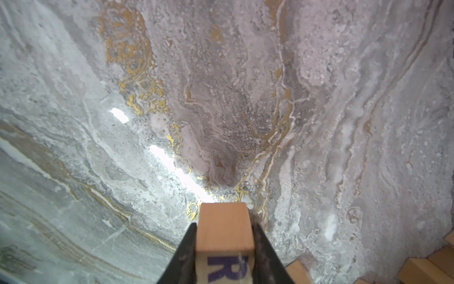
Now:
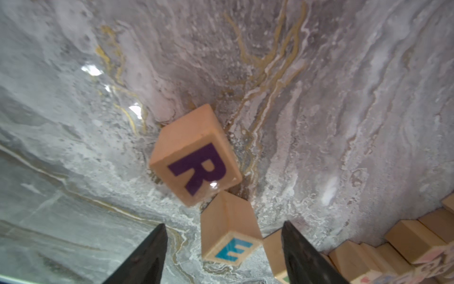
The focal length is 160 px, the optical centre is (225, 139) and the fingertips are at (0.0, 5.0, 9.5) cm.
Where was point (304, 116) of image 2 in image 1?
[299, 168]
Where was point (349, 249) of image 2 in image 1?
out of view
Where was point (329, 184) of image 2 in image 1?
[329, 220]
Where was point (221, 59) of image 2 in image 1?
[240, 136]
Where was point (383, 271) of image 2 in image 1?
out of view
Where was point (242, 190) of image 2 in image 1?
[256, 225]
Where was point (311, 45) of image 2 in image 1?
[297, 124]
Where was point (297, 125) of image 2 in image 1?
[295, 174]
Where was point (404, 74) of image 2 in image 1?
[369, 137]
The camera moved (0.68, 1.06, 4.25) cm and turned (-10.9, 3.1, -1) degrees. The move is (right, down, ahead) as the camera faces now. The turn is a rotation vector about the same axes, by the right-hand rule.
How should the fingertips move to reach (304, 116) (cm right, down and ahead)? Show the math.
Same point in image 1: (299, 168)
Lens distortion: small, but non-square pixels can throw off triangulation
Depth by eye: about 9.8 cm
Right of the camera = (x - centre x) * depth / focal length = (304 - 225) * 9.8 / 160 = 4.8 cm
Down from the camera = (y - centre y) * depth / focal length = (116 - 139) * 9.8 / 160 = -1.4 cm
Offset = (right, down, depth) - fingertips = (4.8, -1.4, 9.8) - (0.0, 5.0, 9.5) = (4.8, -6.4, 0.3) cm
If I closed now, would that point be between the fingertips? no
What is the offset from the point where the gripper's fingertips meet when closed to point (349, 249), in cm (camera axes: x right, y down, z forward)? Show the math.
Same point in image 1: out of view, so can't triangulate
Depth by eye: about 17.9 cm
Right of the camera: about 14.0 cm
Down from the camera: about 11.5 cm
Offset = (right, down, depth) - fingertips = (14.0, 11.5, 17.9) - (0.0, 5.0, 9.5) = (14.0, 6.5, 8.4) cm
If I closed now, would that point be between the fingertips? no
